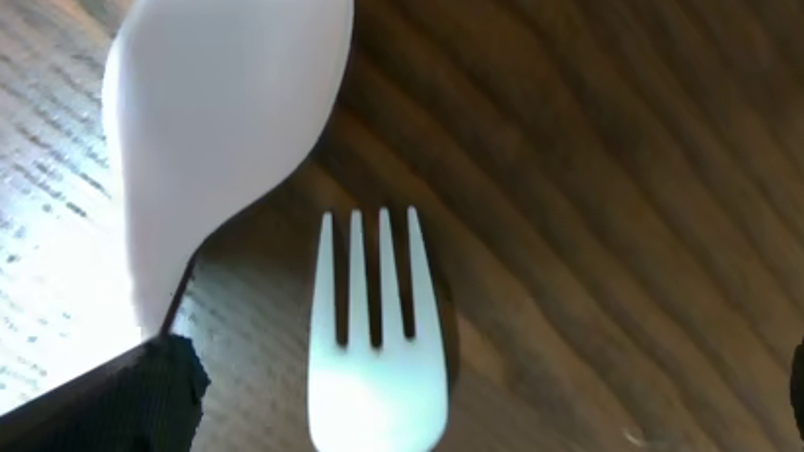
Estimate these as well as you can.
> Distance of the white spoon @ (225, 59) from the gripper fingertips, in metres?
0.063 meters
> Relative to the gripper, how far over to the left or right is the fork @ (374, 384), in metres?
Left 0.022 meters
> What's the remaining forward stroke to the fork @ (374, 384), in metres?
0.019 meters
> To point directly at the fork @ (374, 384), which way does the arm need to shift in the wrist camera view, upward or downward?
Down
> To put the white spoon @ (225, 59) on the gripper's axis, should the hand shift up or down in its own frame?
Up
